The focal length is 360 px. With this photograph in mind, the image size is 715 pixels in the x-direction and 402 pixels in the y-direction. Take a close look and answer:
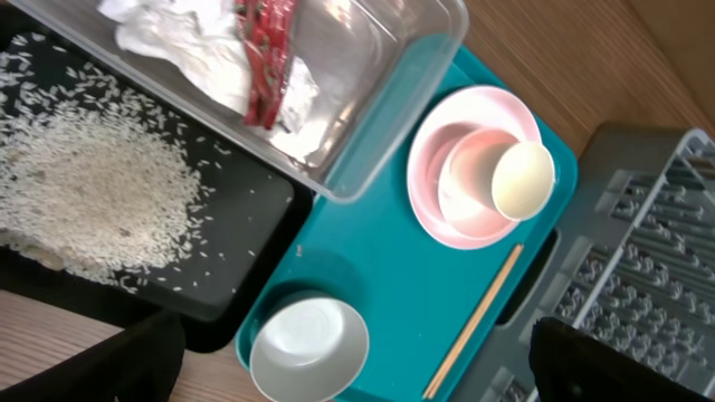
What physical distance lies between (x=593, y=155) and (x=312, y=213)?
1.272 ft

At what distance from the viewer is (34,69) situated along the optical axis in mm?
277

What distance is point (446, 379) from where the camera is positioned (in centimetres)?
48.6

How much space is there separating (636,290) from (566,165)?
0.839 ft

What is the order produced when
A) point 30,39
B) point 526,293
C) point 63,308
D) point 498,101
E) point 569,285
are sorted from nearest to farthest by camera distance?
point 30,39, point 63,308, point 498,101, point 569,285, point 526,293

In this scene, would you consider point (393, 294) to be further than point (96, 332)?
Yes

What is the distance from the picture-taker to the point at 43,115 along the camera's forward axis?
28.4 centimetres

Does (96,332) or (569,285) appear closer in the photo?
(96,332)

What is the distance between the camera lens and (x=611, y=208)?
0.440 metres

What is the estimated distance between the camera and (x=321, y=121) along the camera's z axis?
35.7 cm

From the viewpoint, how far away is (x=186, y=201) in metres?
0.335

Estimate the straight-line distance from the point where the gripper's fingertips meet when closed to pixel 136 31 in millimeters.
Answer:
281

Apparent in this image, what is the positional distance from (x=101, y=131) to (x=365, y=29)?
0.833 ft

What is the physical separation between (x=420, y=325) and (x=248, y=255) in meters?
0.235

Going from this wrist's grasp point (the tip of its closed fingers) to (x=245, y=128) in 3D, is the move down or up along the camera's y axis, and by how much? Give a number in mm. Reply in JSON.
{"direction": "up", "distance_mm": 100}

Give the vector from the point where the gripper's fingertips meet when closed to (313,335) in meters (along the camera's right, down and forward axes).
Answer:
(-0.049, 0.114, 0.305)

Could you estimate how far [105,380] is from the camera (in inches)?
2.63

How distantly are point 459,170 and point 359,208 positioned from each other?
113 millimetres

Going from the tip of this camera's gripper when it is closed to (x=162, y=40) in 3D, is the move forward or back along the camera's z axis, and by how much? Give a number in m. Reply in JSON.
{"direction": "forward", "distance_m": 0.174}

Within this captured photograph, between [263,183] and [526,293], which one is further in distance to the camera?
[526,293]

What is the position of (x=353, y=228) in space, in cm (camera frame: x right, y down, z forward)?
(-0.6, 2.9, 39.9)

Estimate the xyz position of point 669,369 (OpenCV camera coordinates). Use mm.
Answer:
(531, 285, 613)

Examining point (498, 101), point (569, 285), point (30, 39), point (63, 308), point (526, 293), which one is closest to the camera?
point (30, 39)

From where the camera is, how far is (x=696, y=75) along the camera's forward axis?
1.676 feet

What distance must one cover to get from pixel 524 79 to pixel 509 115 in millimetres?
61

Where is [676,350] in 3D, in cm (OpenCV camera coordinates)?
(53.3, 24.8, 60.3)

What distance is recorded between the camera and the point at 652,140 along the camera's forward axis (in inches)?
17.02
